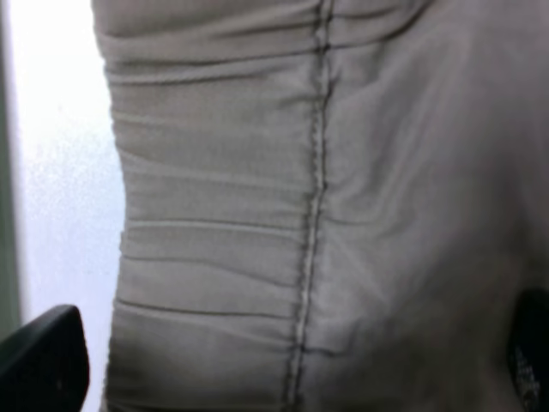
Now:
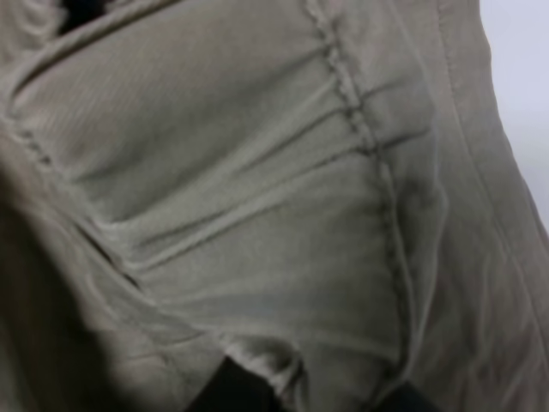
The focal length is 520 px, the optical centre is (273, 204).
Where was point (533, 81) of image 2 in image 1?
out of view
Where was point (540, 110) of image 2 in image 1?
out of view
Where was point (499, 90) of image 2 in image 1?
out of view
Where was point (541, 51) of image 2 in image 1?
out of view
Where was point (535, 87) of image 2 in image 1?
out of view
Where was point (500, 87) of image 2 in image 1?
out of view
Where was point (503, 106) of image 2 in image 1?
out of view
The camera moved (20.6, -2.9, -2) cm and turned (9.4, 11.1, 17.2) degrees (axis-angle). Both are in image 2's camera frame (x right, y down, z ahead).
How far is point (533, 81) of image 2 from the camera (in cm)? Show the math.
Match in image 1: out of view, so can't triangulate
Estimated depth ~ 24.8 cm
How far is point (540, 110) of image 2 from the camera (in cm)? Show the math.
Match in image 1: out of view, so can't triangulate
Estimated depth ~ 24.9 cm
